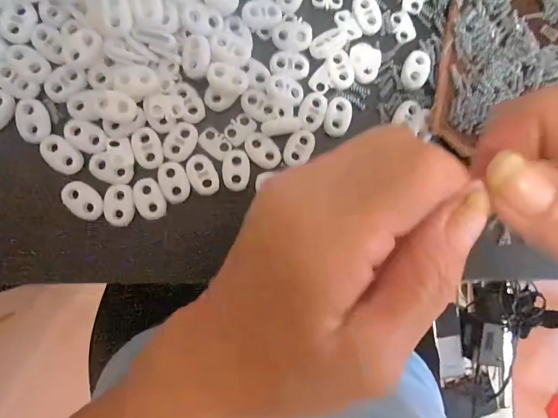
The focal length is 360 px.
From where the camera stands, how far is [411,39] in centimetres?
21.6

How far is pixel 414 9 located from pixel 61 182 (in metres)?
0.224

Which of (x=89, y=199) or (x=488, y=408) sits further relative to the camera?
(x=488, y=408)

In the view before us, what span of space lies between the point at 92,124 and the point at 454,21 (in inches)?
8.49

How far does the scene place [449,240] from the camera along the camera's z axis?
0.108 meters

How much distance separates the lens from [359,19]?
0.211 meters

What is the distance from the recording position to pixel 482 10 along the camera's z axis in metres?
0.213

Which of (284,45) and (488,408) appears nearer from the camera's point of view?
(284,45)

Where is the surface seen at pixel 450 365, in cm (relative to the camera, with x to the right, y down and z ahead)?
(30.4, 27.8, 61.7)

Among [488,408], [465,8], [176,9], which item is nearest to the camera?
[176,9]

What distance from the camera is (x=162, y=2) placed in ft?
0.615

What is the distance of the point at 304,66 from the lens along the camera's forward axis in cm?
20.7

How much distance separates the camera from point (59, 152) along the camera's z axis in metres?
0.191

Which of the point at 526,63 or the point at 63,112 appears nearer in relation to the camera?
the point at 63,112

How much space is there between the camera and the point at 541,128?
0.110 meters

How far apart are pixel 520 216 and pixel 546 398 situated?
4.196 ft

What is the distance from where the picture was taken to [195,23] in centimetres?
19.2

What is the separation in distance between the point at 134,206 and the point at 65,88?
0.071 meters

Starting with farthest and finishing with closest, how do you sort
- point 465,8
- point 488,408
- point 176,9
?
1. point 488,408
2. point 465,8
3. point 176,9

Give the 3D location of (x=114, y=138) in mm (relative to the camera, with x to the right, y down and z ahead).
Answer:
(-88, -38, 195)

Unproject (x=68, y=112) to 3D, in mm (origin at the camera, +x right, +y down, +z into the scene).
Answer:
(-111, -51, 193)

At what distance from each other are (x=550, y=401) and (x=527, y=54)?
1.239 m

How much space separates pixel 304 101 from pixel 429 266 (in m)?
0.134
